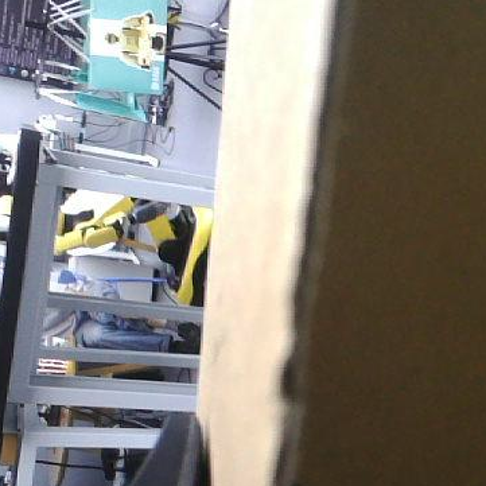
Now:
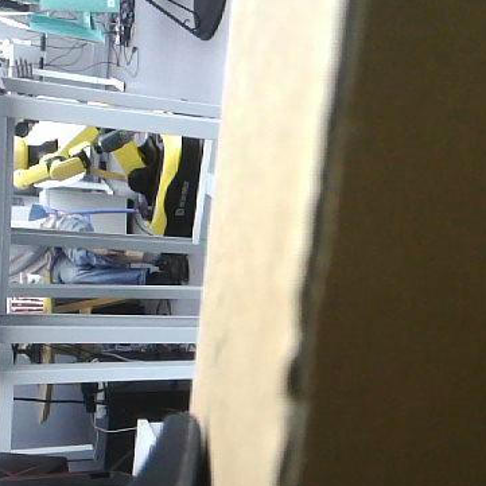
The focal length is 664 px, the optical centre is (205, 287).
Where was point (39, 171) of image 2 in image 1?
[74, 238]
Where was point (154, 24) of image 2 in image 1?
[192, 107]
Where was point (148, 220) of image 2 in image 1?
[175, 289]
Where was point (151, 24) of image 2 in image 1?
[190, 107]
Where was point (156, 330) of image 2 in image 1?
[177, 398]
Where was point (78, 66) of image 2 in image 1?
[115, 142]
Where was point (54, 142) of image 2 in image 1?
[90, 211]
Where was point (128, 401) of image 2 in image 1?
hidden
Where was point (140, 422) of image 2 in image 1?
out of view
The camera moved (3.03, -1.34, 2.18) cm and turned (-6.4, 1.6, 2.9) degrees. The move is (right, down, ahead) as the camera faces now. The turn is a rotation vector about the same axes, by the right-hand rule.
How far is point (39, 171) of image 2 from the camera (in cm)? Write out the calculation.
Match in image 1: (74, 238)
Lens distortion: small
Corrected for the turn = (74, 238) rotated by (6.4, -1.6, -2.9) degrees = (48, 169)
Shift in x = 48 − 39 = 9 px, too small to triangulate
Depth by eye ≈ 320.9 cm
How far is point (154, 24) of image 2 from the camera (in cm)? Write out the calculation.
Match in image 1: (192, 107)
Lens distortion: small
Corrected for the turn = (192, 107) rotated by (6.4, -1.6, -2.9) degrees = (161, 26)
Shift in x = 161 − 154 = 7 px, too small to triangulate
Depth by eye ≈ 401.1 cm
